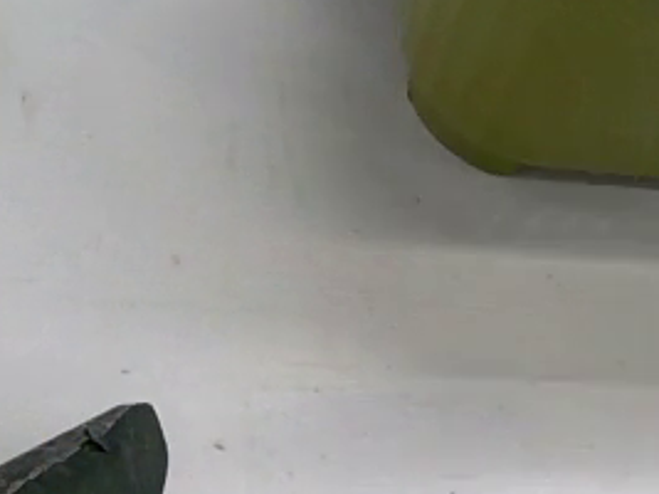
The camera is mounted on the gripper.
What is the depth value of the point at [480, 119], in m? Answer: ~0.427m.
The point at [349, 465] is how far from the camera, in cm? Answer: ~38.5cm.
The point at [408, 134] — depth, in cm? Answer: ~46.4cm.
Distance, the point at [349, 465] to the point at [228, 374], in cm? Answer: ~6.1cm.
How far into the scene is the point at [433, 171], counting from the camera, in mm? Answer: ~457mm.
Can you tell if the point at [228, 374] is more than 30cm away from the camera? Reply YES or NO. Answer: YES.
